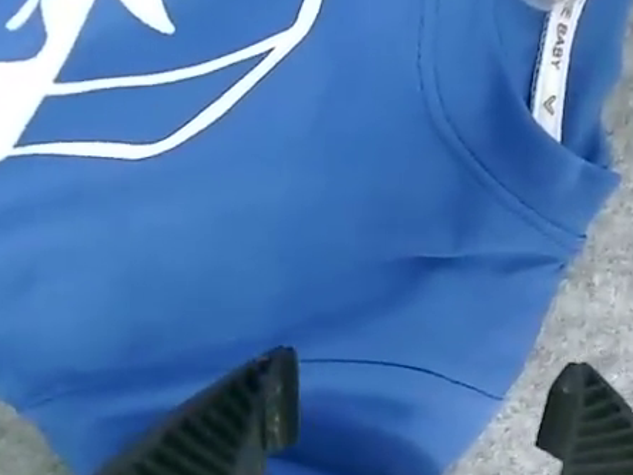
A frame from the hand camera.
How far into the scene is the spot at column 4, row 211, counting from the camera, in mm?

170 mm

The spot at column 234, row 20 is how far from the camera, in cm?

16.9 cm

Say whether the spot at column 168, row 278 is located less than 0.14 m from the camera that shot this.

nope

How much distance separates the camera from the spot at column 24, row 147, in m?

0.168 m

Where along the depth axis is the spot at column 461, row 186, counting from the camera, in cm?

18.6 cm

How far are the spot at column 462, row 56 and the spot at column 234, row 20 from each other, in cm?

6.3 cm

